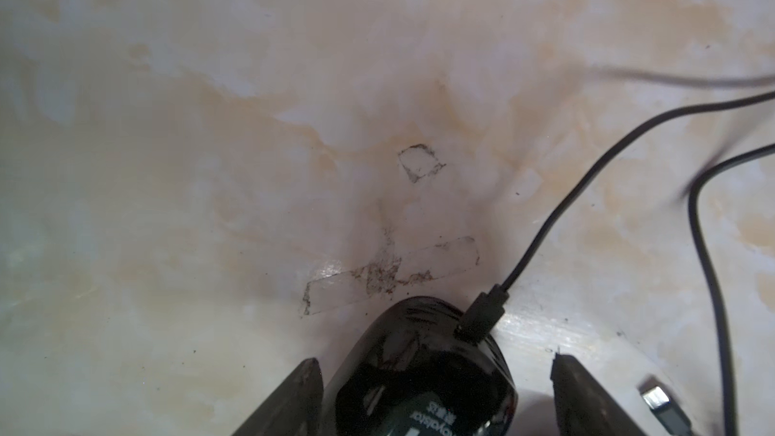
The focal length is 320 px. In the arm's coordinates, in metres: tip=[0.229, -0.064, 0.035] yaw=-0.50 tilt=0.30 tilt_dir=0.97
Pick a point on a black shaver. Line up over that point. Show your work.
Black shaver: pixel (417, 400)
Going straight down, the gripper lands at: (433, 382)
Error right in the picture ~ -0.004 m
Error up in the picture ~ -0.002 m
Picture right, in the arm's axes = (cos(yaw), sin(yaw)) = (cos(-0.50), sin(-0.50)) = (0.878, -0.479)
Picture up, in the arm's axes = (-sin(yaw), cos(yaw)) = (0.479, 0.878)
Move = error right * picture right + error up * picture up = -0.004 * (0.878, -0.479) + (-0.002) * (0.479, 0.878) = (-0.004, 0.000) m
Target = tip + move = (0.229, -0.064) + (-0.004, 0.000) = (0.225, -0.064) m
Length of the move = sqrt((-0.004)**2 + 0.000**2) = 0.004 m
Lined up before moving (within 0.02 m)? 0.004 < 0.02, so yes
